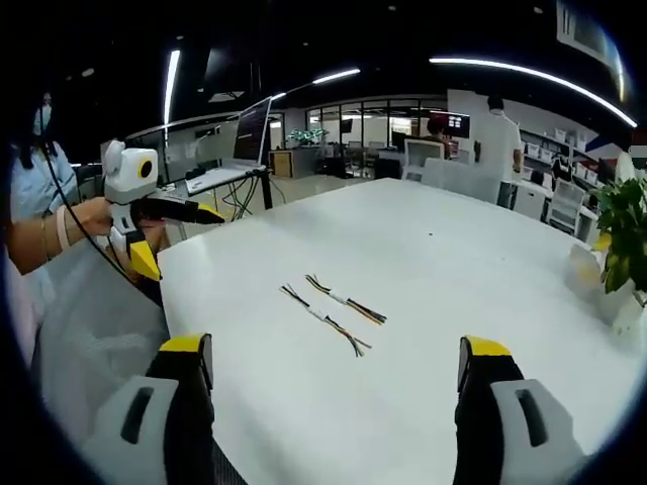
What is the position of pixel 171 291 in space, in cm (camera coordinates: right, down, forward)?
(-31.5, 9.1, 33.0)

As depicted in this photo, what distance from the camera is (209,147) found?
4.263m

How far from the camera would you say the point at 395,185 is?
1.027 metres

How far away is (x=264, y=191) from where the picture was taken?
0.858 m

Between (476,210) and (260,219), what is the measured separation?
0.812 m

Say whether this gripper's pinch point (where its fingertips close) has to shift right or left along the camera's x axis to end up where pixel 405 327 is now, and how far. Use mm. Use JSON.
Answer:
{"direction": "right", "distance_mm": 92}

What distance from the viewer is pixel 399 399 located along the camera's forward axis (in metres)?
0.175

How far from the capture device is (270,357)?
23.1 cm

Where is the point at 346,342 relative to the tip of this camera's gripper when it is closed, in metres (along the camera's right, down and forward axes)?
(0.009, 0.067, 0.124)

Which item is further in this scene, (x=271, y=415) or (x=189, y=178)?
(x=189, y=178)

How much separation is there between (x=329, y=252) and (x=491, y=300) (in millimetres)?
341

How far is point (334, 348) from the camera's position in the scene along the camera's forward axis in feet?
0.803

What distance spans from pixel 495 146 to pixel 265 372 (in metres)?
2.800

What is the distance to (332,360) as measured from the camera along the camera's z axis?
0.749 ft

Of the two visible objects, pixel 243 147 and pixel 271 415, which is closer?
pixel 271 415

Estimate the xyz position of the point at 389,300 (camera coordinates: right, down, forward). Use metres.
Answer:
(0.092, 0.085, 0.316)

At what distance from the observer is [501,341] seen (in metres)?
0.211

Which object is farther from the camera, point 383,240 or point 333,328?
point 383,240

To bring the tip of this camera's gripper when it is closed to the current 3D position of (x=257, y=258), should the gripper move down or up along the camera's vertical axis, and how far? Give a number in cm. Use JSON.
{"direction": "up", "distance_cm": 2.9}

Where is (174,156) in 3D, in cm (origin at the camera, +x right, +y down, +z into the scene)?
(-380.3, -218.7, 383.2)

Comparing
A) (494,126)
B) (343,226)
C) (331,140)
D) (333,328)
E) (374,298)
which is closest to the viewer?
(333,328)

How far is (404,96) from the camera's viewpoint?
153.05 inches

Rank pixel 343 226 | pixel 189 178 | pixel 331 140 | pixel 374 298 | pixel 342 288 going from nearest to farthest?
pixel 374 298, pixel 342 288, pixel 343 226, pixel 189 178, pixel 331 140

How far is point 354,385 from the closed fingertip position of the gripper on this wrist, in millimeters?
121

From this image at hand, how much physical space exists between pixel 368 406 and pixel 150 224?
35.2 centimetres

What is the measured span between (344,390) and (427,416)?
0.097m

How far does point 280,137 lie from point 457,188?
5205 millimetres
